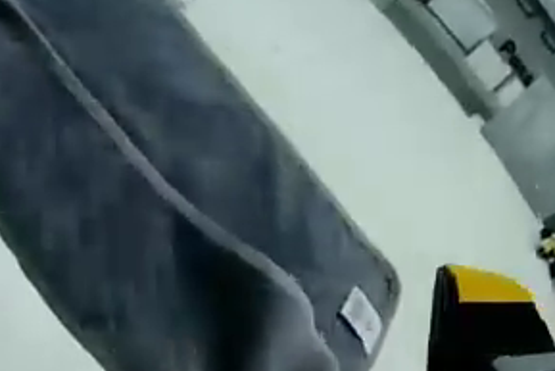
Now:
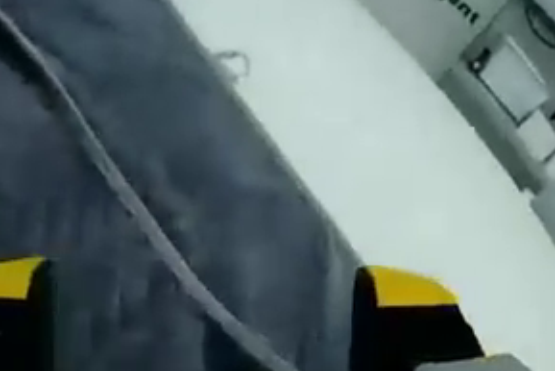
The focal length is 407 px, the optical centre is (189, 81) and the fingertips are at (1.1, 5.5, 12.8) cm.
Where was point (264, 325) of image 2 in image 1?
[226, 216]
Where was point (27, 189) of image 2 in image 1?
[10, 113]
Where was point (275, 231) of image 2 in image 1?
[230, 139]
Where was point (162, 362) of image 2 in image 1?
[140, 251]
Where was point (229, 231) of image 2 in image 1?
[188, 139]
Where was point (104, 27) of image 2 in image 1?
out of view
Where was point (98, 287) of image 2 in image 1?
[80, 191]
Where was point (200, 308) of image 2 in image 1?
[168, 203]
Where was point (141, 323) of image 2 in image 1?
[119, 218]
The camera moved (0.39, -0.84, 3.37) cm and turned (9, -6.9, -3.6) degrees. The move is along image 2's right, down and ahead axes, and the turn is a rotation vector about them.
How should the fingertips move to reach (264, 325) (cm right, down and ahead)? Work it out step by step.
Match in image 1: (226, 216)
Lens distortion: too large to triangulate
Depth by eye ≈ 20.2 cm
Right of the camera ≈ 4.3 cm
Down from the camera ≈ 14.1 cm
From the fingertips = (right, down, depth) − fingertips = (4.3, 14.1, 20.2) − (1.1, 5.5, 12.8) = (3.2, 8.6, 7.4) cm
If I closed now, would that point be between the fingertips? no
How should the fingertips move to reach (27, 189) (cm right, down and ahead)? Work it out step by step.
Match in image 1: (10, 113)
Lens distortion: large, but it has little effect on this depth
With the camera's turn undone = (10, 113) rotated by (-9, 6.9, 3.6) degrees = (59, 166)
Disparity in x = 59 − 27 = 32 px
Pixels from centre = 59 − 189 = -130 px
Depth = (focal length × move right − pixels from centre × move ahead) / disparity = (407 × 0.39 − (-130) × 3.37) / 32 = (158.73 − (-438.1)) / 32 = 596.83 / 32 = 18.7 cm
Right of the camera ≈ -8.1 cm
Down from the camera ≈ 5.4 cm
From the fingertips = (right, down, depth) − fingertips = (-8.1, 5.4, 18.7) − (1.1, 5.5, 12.8) = (-9.2, -0.1, 5.9) cm
If I closed now, would that point be between the fingertips? no
